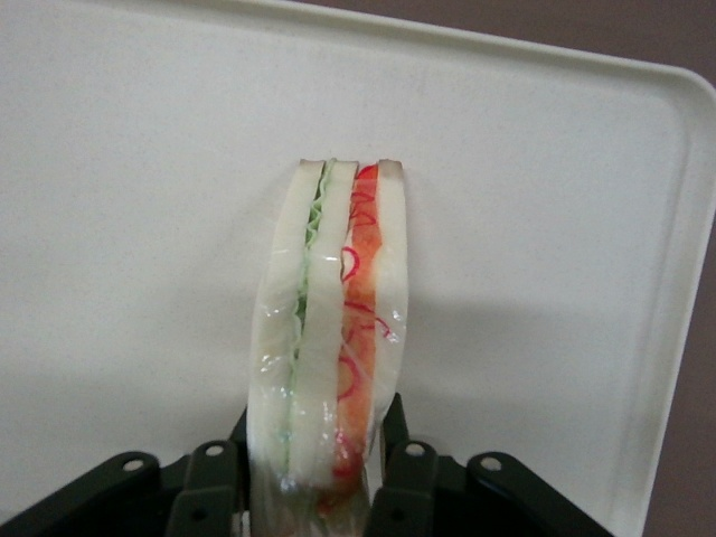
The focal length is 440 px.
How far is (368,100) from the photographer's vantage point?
0.201m

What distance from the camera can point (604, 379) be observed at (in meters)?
0.228

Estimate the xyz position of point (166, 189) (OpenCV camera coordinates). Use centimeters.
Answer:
(-8.9, -3.9, 19.8)

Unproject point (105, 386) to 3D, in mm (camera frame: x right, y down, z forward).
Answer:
(-122, 54, 206)

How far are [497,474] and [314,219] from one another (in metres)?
0.095

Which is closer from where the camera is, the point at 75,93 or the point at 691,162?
the point at 75,93

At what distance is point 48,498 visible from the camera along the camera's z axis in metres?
0.097

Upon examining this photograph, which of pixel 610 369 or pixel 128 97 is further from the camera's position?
pixel 610 369

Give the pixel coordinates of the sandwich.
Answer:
(330,326)

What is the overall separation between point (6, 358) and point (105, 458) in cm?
6.5

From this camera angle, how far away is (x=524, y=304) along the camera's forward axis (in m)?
0.219

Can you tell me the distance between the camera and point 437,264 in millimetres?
213

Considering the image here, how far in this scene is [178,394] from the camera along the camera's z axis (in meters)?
0.210

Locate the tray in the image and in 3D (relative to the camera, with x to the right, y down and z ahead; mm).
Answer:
(134,168), at (-102, -48, 195)

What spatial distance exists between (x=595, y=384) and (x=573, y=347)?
0.025m

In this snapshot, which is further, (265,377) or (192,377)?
(192,377)

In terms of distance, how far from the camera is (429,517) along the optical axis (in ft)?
0.281

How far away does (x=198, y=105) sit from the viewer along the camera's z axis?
194mm

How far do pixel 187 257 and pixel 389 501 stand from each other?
6.00 inches
